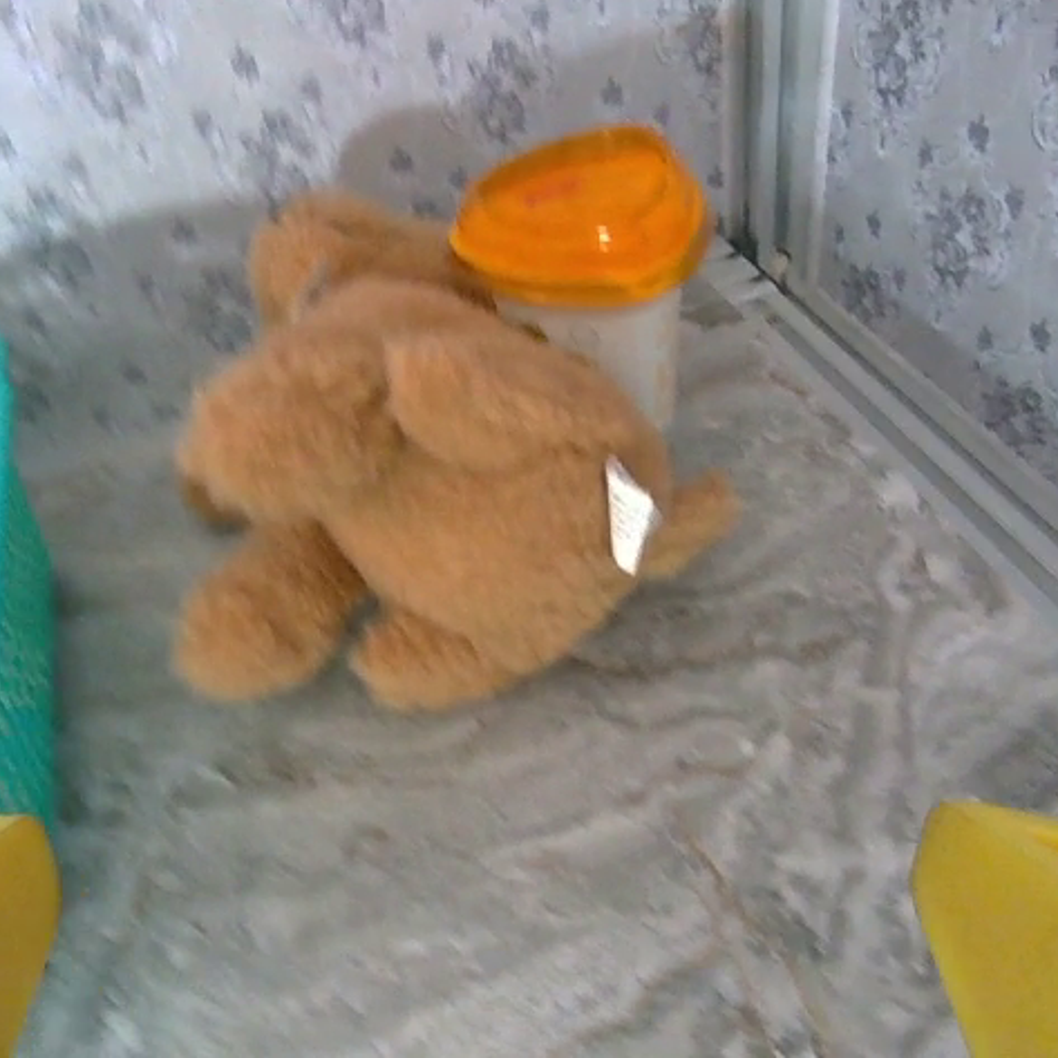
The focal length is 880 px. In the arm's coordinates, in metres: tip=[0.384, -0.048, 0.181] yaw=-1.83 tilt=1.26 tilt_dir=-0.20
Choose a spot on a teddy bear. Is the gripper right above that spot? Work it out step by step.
Teddy bear: at (452, 477)
Where the gripper would land: below the image
Offset right in the image ≈ -0.022 m
Offset up in the image ≈ 0.149 m
Image right, in the arm's axes = (cos(yaw), sin(yaw)) = (cos(-1.83), sin(-1.83)) = (-0.256, -0.967)
Image up, in the arm's axes = (-sin(yaw), cos(yaw)) = (0.967, -0.256)
Move = offset right * image right + offset up * image up = -0.022 * (-0.256, -0.967) + 0.149 * (0.967, -0.256) = (0.150, -0.017) m
Goal = tip + move = (0.384, -0.048) + (0.150, -0.017) = (0.534, -0.065) m
Distance to move = sqrt(0.150^2 + (-0.017)^2) = 0.151 m
Lined up (within 0.02 m)? 0.151 >= 0.02, so no
